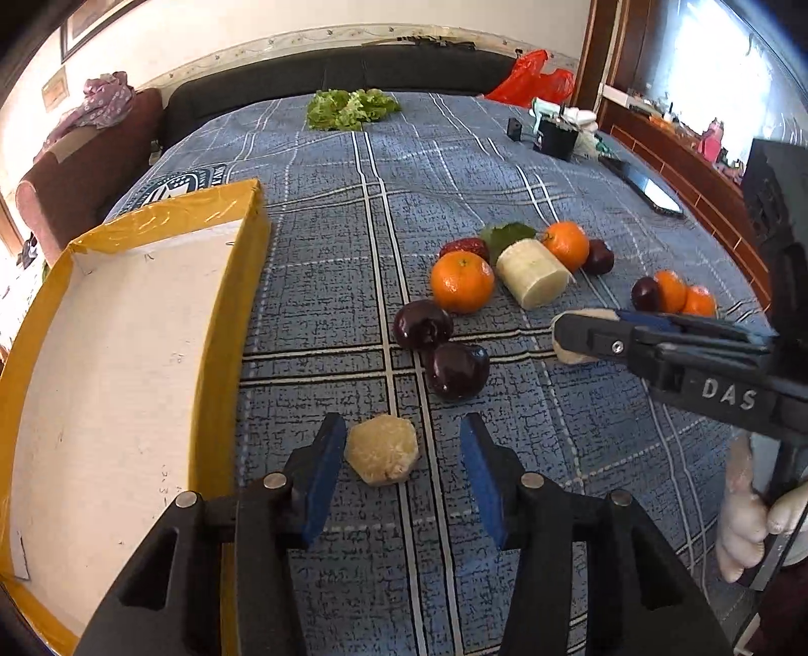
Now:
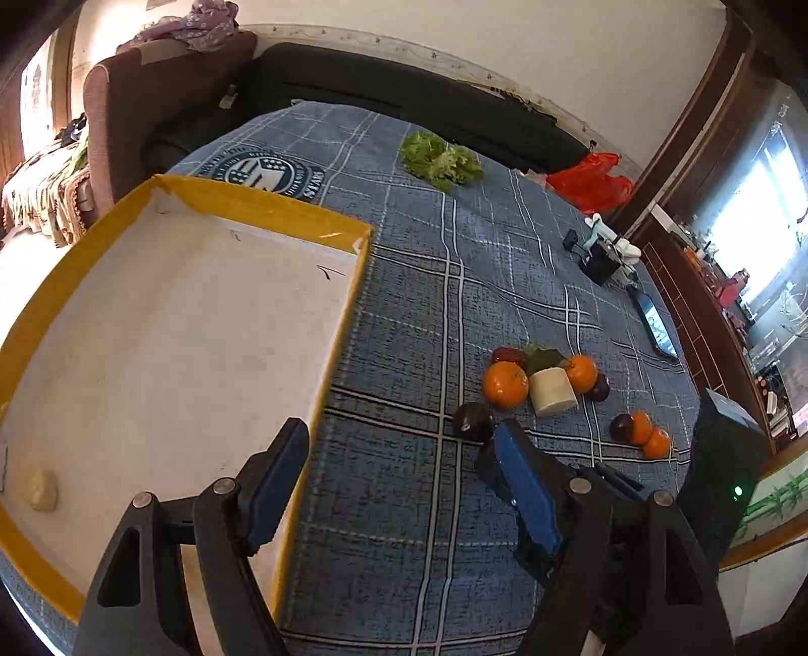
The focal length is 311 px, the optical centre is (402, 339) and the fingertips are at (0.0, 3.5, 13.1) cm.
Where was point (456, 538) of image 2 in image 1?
[445, 508]
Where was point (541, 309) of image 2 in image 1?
[497, 197]
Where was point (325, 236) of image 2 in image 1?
[223, 213]
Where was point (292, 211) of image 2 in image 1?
[185, 206]
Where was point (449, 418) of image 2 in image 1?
[397, 346]
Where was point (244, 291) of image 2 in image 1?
[159, 299]
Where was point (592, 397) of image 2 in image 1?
[595, 270]
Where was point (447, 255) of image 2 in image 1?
[362, 178]
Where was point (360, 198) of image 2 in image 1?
[261, 169]
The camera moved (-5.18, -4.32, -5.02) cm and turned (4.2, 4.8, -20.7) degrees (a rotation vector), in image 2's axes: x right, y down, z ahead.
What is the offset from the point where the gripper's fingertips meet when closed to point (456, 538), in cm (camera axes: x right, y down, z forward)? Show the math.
In image 1: (445, 508)
Lens distortion: too large to triangulate
Estimated depth: about 16.1 cm
Right of the camera: about 3.3 cm
Down from the camera: about 12.2 cm
From the fingertips = (right, down, depth) - fingertips = (3.3, 12.2, 16.1) - (0.0, 3.5, 13.1) = (3.3, 8.7, 3.0) cm
Between the fingers? no
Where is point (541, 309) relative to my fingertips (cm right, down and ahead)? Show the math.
In image 1: (497, 197)
Lens distortion: too large to triangulate
Estimated depth: about 32.1 cm
Right of the camera: about 15.4 cm
Down from the camera: about -3.4 cm
From the fingertips = (right, down, depth) - fingertips = (15.4, -3.4, 32.1) - (0.0, 3.5, 13.1) = (15.4, -6.9, 19.0) cm
Between the fingers? no
